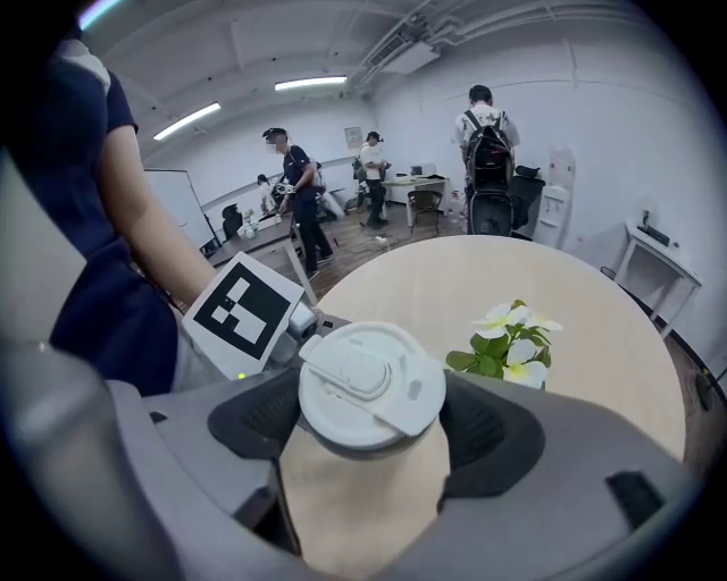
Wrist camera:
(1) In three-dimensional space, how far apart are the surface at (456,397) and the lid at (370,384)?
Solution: Close to 4.0cm.
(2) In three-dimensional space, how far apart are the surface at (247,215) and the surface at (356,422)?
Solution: Close to 224.8cm.
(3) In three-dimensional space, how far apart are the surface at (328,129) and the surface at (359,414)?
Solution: Close to 495.5cm.
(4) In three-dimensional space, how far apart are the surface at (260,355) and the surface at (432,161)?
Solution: Close to 363.9cm.
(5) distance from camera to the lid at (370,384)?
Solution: I'd say 7.5cm.
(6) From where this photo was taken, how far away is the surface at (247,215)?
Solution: Close to 164.6cm.
